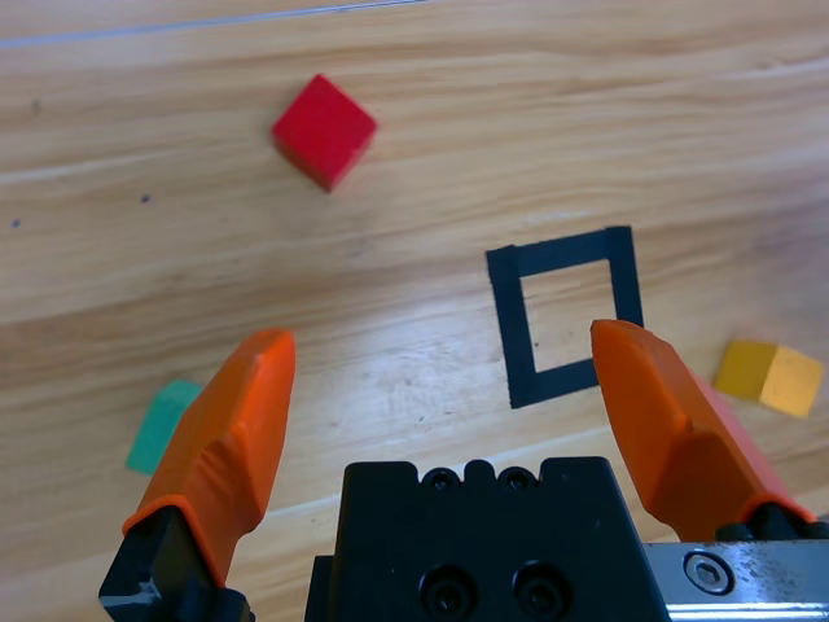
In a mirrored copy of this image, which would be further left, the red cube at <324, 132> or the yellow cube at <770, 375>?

The yellow cube

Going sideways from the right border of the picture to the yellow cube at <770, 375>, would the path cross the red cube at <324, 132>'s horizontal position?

No

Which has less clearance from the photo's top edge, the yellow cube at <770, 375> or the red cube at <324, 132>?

The red cube

